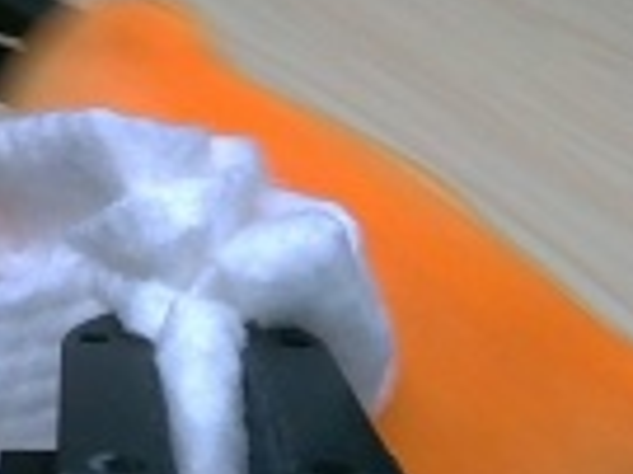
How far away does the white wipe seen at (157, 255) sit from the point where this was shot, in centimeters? 10.8 cm.
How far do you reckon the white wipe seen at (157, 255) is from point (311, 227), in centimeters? Estimated: 1.7 cm.
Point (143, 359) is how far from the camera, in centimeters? The depth is 9.2 cm.
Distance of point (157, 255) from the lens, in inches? Somewhere near 4.3 in.
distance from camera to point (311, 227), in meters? Depth: 0.113 m.
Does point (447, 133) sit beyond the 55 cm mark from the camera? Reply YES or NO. NO
